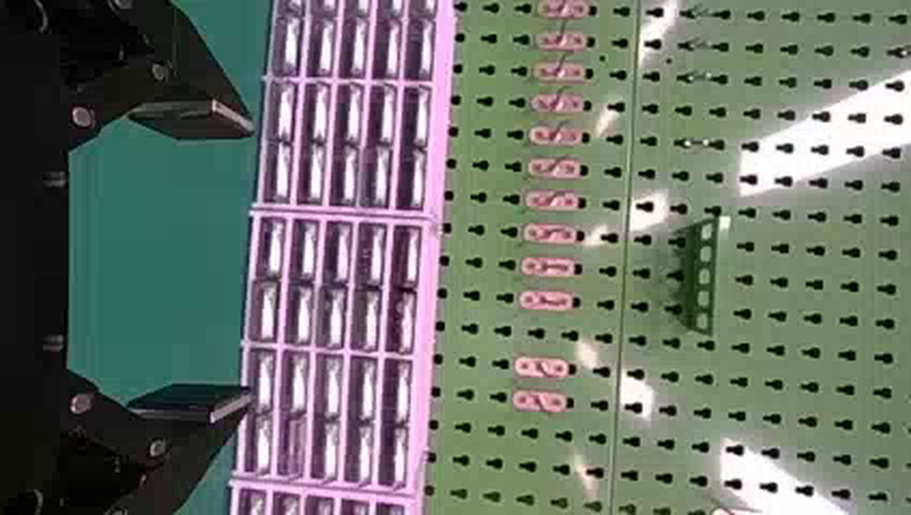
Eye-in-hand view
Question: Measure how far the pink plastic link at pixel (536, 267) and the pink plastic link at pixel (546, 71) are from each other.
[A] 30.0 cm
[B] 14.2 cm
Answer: A

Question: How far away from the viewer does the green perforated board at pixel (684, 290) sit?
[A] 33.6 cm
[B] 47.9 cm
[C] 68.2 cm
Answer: C

